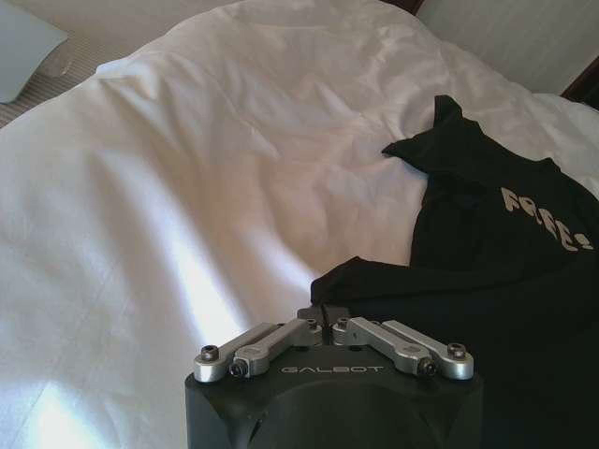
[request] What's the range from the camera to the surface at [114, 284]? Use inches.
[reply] 8.0 in
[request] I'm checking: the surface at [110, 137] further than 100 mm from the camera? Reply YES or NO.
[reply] YES
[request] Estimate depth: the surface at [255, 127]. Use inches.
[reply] 15.7 in
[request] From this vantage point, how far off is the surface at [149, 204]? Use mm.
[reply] 239 mm
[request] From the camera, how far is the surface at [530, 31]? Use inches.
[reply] 118.3 in
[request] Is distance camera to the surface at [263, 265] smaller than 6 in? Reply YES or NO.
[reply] NO
